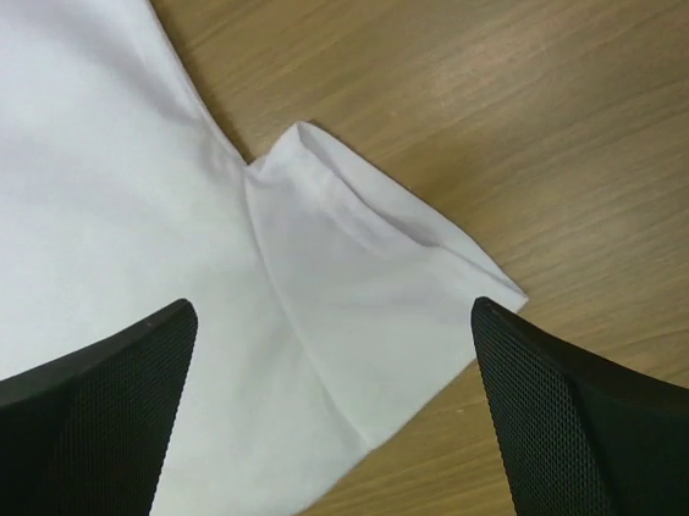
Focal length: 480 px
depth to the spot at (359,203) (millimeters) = 269
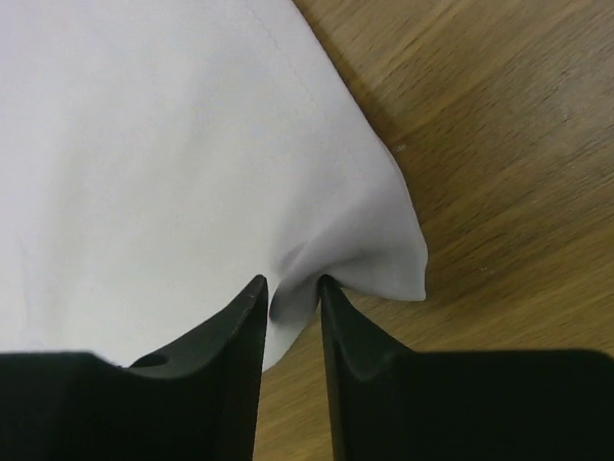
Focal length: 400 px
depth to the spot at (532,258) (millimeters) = 122
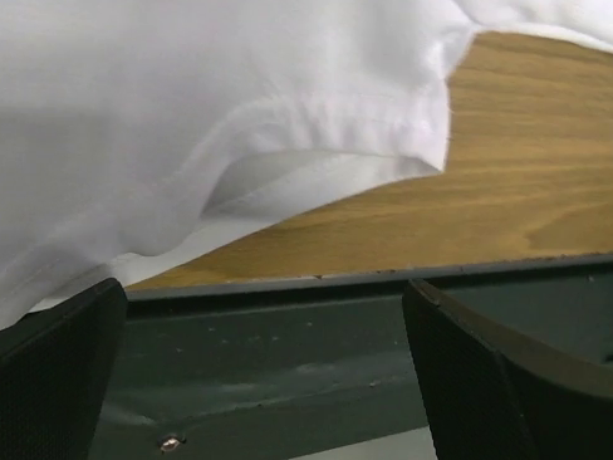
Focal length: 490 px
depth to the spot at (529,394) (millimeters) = 76
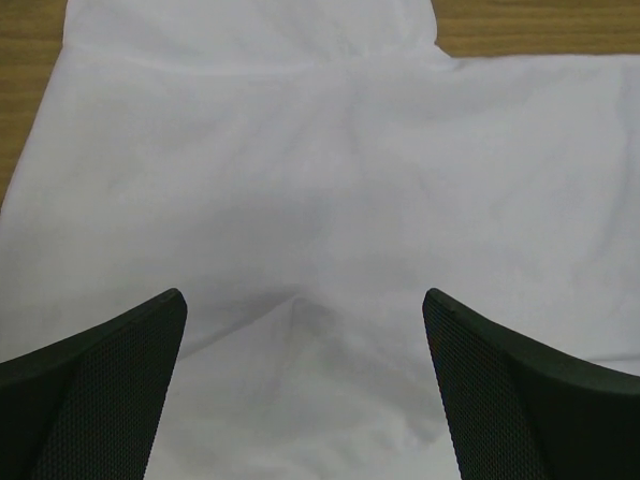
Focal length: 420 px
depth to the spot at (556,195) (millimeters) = 253
